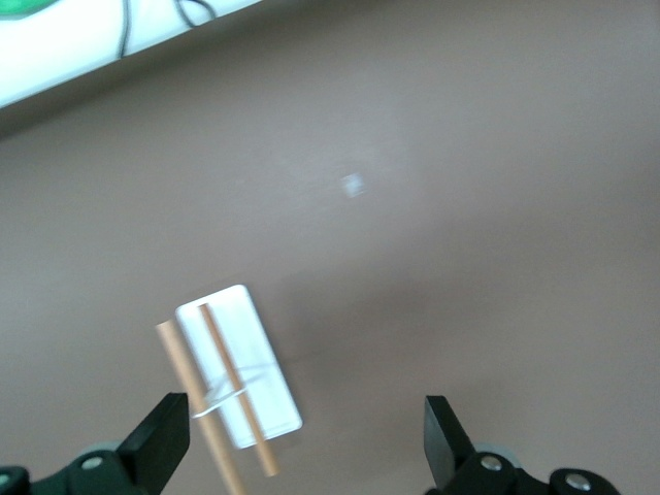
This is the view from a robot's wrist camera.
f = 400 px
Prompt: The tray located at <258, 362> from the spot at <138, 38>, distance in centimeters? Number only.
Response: 48.7

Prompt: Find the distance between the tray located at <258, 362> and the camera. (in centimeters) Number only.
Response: 59.5

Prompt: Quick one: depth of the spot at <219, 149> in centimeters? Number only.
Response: 56.4

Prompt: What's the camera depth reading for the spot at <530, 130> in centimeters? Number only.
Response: 55.8

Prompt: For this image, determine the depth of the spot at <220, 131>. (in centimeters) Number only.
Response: 56.2

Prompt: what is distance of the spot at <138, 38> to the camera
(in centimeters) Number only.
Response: 54.6

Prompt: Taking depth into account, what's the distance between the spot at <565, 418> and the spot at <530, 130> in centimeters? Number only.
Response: 43.4

